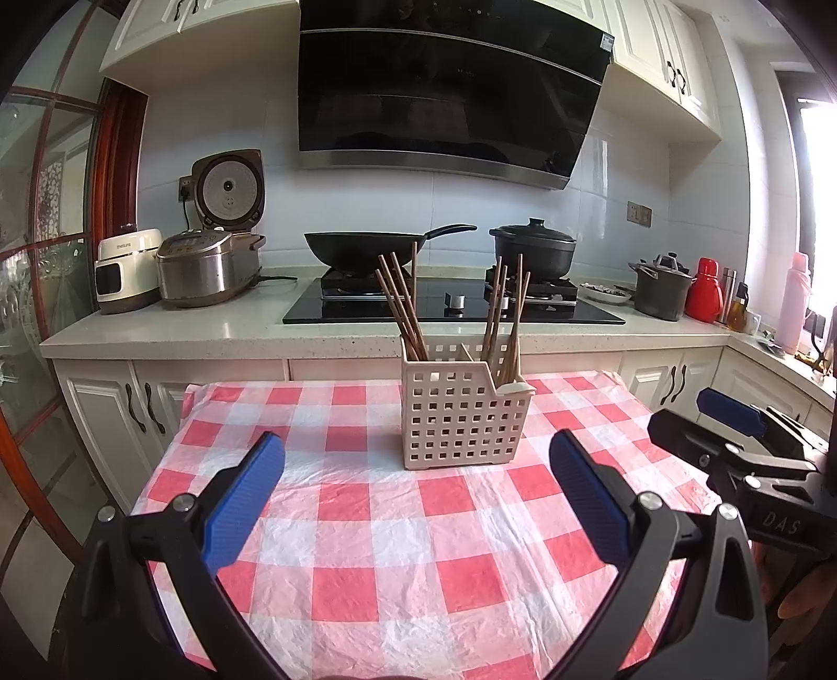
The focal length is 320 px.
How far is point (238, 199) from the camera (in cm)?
82.6
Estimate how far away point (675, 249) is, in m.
1.152
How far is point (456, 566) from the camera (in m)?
0.245
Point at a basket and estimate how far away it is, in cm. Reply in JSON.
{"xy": [457, 419], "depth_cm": 34.7}
